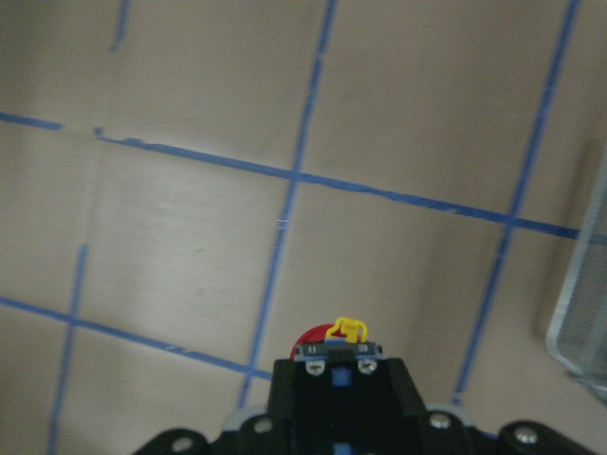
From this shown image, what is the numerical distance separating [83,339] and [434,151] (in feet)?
1.624

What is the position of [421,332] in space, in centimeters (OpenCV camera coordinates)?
(13.0, 11.7, 49.3)

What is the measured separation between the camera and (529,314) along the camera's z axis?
1.539 ft

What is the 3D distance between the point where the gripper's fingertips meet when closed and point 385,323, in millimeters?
352

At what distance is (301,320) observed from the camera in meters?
0.517

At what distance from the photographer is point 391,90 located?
471mm

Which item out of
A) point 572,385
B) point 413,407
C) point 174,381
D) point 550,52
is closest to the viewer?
point 413,407

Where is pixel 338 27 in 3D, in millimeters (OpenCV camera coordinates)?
(35, -216, 474)

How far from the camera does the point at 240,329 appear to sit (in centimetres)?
53.2

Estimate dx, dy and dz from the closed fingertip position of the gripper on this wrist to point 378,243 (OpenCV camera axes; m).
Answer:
(0.070, -0.040, 0.331)

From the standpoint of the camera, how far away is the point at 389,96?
472 millimetres

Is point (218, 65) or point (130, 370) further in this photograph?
point (130, 370)

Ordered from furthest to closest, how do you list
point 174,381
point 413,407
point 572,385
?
point 174,381, point 572,385, point 413,407

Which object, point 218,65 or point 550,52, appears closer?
point 550,52

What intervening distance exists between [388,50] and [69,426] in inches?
24.55

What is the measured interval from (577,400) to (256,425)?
0.488 m

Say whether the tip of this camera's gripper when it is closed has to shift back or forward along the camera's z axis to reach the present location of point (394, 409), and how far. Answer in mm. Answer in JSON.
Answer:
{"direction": "back", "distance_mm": 40}

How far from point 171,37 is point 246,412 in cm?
49.7

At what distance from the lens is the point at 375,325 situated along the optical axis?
502mm

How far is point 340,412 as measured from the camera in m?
0.129

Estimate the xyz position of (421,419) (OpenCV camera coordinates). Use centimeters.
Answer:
(3.0, 4.9, 11.2)

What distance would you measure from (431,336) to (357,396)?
386 millimetres

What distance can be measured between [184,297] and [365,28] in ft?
1.221

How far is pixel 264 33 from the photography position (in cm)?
49.0

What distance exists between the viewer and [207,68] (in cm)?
50.6

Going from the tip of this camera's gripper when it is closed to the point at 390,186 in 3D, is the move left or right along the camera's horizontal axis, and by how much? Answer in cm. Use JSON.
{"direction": "right", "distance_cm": 8.1}
